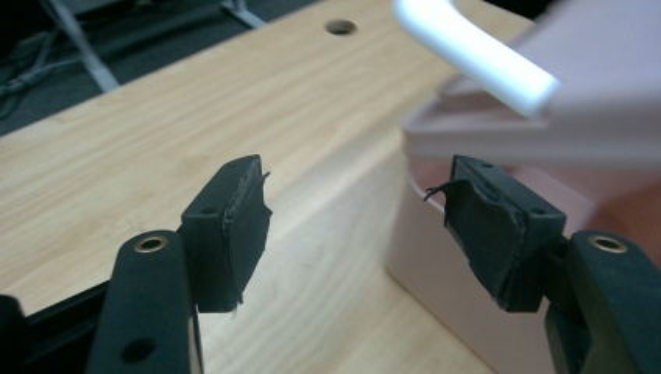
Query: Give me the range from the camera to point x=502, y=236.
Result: around 0.080 m
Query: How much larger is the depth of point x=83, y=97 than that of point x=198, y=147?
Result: around 1.001 m
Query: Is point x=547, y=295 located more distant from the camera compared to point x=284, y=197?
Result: no
